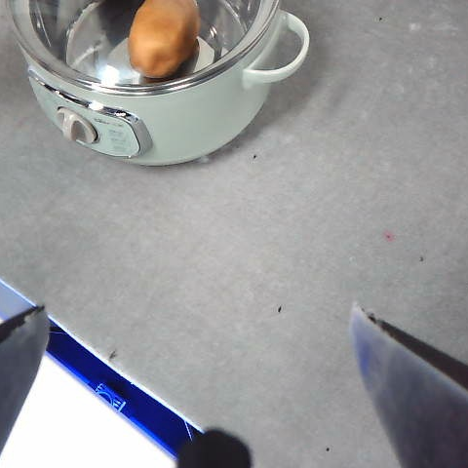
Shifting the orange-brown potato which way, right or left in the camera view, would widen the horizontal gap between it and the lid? right
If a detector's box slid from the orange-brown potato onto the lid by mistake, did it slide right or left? left
